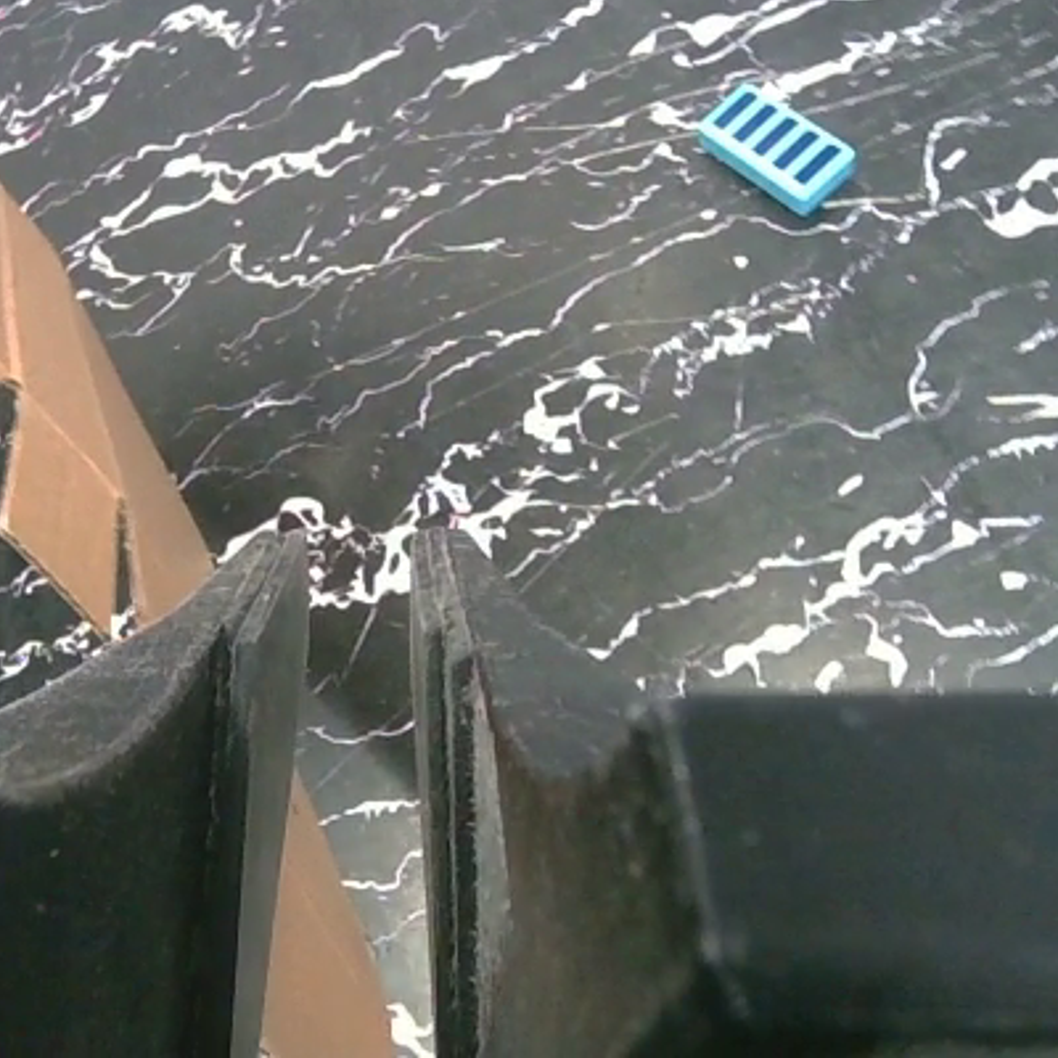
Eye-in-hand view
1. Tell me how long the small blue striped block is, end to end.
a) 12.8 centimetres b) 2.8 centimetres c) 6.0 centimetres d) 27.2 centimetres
c
